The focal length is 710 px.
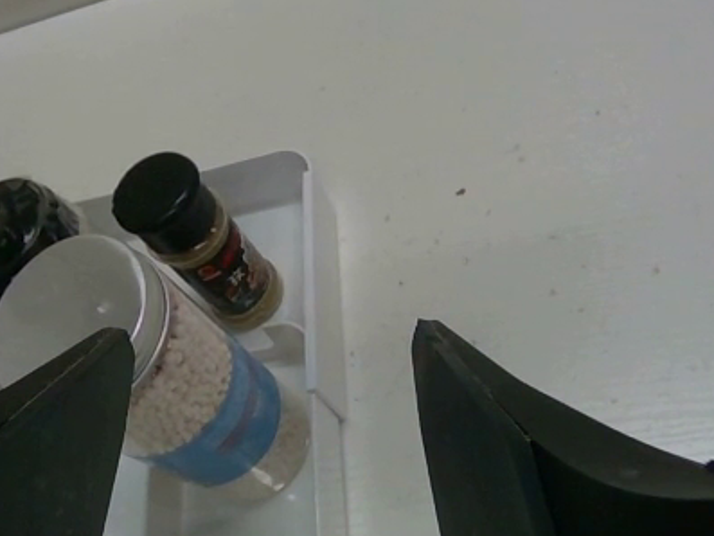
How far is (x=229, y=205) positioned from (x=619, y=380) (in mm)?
222

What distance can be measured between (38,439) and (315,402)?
0.694ft

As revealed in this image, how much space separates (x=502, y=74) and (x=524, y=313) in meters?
0.151

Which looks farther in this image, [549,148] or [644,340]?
[549,148]

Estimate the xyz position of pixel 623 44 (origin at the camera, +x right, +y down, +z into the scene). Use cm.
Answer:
(14.5, -12.3, 39.7)

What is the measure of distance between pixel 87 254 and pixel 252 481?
12.9 cm

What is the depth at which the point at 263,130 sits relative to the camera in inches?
17.30

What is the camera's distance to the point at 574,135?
37.6cm

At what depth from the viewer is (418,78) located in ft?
1.395

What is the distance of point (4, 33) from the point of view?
1.915 ft

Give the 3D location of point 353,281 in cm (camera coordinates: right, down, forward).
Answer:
(-0.2, 0.7, 36.9)

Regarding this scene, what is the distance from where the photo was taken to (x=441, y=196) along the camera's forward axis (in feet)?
1.245

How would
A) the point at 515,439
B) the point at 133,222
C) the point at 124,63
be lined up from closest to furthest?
the point at 515,439
the point at 133,222
the point at 124,63

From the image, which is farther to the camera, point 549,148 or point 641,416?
point 549,148

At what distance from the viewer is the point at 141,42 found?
523mm

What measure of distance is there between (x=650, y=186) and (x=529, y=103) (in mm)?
81

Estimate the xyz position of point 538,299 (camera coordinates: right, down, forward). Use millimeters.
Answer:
(84, 14, 338)

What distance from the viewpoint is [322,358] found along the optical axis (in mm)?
315

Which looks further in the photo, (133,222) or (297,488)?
(297,488)

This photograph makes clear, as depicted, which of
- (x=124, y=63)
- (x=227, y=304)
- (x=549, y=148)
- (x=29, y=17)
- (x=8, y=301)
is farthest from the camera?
(x=29, y=17)

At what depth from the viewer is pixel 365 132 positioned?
0.416 metres

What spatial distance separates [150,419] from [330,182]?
0.697 ft

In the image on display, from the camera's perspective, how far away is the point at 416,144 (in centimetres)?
40.1
